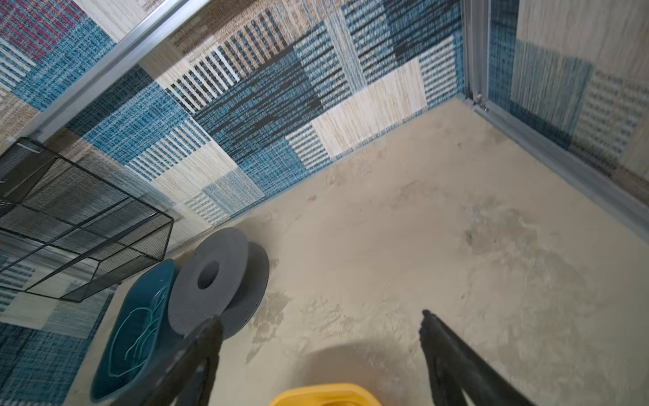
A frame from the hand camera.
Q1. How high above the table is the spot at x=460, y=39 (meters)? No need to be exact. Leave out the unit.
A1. 0.09

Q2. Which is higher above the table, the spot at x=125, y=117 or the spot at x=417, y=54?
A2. spot at x=125, y=117

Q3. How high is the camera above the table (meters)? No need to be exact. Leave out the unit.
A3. 0.35

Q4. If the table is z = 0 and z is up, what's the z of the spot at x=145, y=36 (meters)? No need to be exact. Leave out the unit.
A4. 0.37

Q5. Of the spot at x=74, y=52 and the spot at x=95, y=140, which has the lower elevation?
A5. spot at x=95, y=140

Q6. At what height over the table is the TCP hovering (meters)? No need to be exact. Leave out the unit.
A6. 0.26

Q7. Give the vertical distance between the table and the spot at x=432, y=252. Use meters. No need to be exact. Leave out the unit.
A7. 0.00

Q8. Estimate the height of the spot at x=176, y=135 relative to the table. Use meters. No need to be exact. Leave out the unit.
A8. 0.23

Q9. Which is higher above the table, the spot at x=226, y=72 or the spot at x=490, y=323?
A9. spot at x=226, y=72

